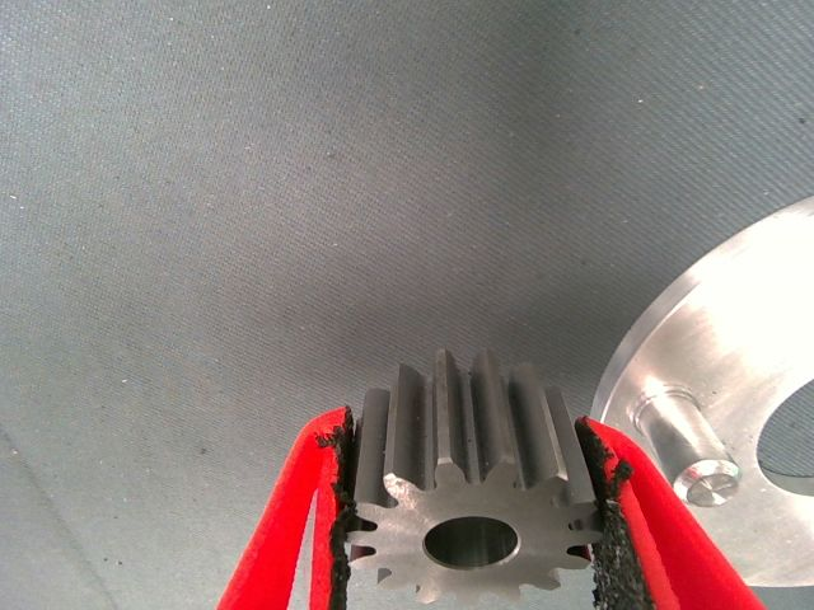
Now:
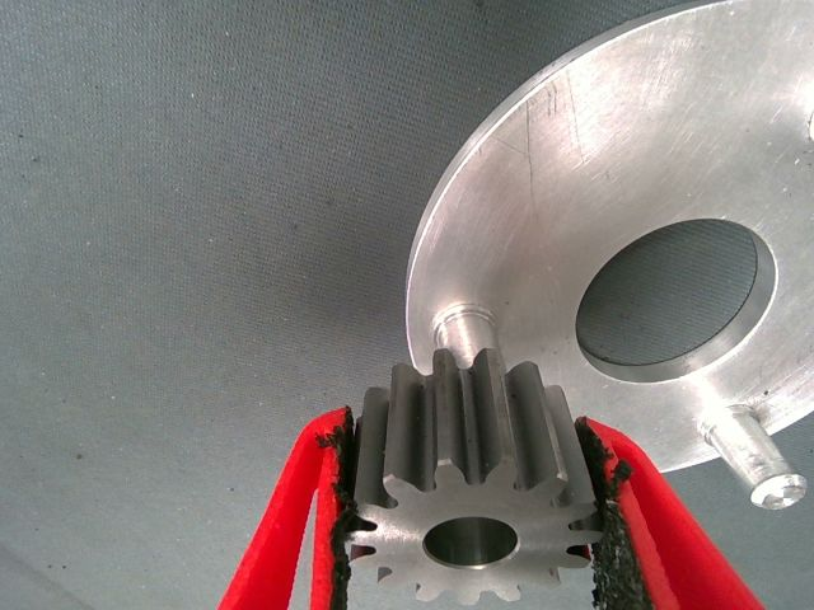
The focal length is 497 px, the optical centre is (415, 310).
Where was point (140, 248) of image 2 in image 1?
[380, 259]
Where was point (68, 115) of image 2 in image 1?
[382, 120]
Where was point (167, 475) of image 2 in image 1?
hidden
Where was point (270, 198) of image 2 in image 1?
[530, 244]
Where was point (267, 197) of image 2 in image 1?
[529, 242]
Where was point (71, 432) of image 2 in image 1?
[205, 424]
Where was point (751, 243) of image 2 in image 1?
out of view
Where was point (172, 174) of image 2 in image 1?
[450, 199]
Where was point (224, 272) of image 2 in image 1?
[449, 302]
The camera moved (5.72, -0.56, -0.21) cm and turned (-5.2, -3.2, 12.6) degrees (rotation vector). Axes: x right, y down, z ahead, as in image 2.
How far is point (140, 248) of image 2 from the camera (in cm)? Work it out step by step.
In image 1: (380, 259)
Lens distortion: small
Without the rotation = (380, 259) rotated by (5.2, 3.2, -12.6) degrees = (392, 219)
Shift in x = 392 - 140 = 252 px
Pixels from centre = 392 - 415 = -23 px
Depth = (focal length · move right - pixels from centre · move ahead) / shift = (497 · 5.72 - (-23) · (-0.21)) / 252 = (2842.84 - 4.83) / 252 = 2838.01 / 252 = 11.3 cm
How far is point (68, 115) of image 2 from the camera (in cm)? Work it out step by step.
In image 1: (382, 120)
Lens distortion: small
Without the rotation = (382, 120) rotated by (5.2, 3.2, -12.6) degrees = (362, 77)
Shift in x = 362 - 68 = 294 px
Pixels from centre = 362 - 415 = -53 px
Depth = (focal length · move right - pixels from centre · move ahead) / shift = (497 · 5.72 - (-53) · (-0.21)) / 294 = (2842.84 - 11.13) / 294 = 2831.71 / 294 = 9.6 cm
